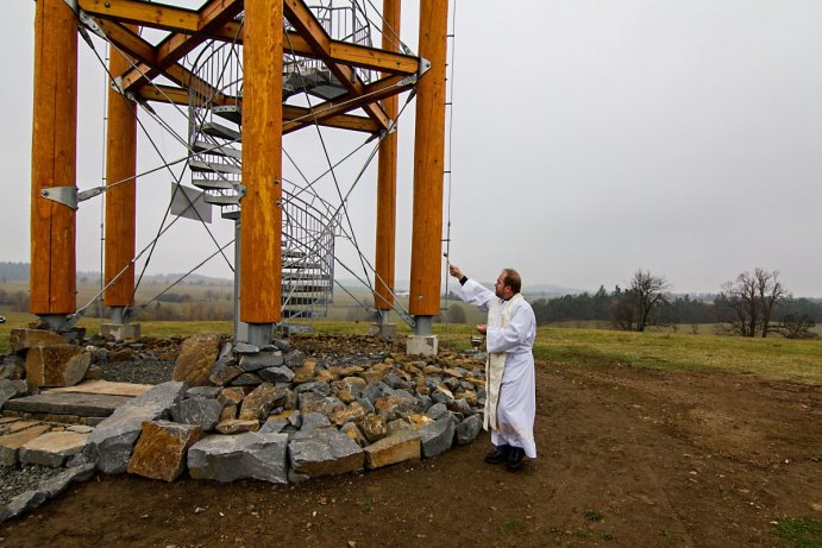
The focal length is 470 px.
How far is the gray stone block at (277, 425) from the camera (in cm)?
451.2
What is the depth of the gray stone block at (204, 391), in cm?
496.5
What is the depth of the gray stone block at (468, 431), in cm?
504.7
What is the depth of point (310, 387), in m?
5.207
